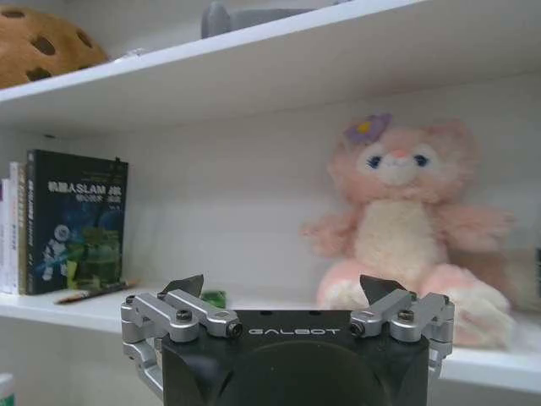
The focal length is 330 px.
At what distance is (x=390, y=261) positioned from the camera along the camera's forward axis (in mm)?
396

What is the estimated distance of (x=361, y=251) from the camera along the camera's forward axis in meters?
0.419

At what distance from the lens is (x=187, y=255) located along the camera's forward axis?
68.3 cm

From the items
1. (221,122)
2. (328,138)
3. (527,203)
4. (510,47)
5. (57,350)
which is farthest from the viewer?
(57,350)

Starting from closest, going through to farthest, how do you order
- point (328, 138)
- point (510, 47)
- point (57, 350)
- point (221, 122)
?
point (510, 47)
point (328, 138)
point (221, 122)
point (57, 350)

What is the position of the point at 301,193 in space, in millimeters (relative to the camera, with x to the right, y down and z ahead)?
(61, -21, 594)

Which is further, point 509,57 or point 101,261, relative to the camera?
point 101,261

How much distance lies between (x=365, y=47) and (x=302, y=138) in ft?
0.741

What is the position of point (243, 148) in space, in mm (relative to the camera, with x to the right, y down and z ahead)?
(-47, -109, 639)

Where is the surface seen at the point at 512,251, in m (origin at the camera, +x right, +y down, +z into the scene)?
(0.334, 0.064, 0.447)

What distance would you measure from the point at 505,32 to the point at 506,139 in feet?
0.579

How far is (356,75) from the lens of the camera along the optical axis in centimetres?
46.0

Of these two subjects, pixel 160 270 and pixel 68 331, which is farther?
pixel 68 331

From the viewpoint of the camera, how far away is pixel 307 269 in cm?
58.8

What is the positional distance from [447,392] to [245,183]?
0.474m

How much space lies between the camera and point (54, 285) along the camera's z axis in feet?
2.000

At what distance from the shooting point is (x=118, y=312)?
466mm

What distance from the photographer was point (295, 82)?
47.7 cm

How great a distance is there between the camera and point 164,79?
17.93 inches

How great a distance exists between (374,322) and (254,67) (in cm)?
38.2

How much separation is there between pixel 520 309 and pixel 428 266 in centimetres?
14.3

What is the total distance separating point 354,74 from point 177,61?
0.236 m
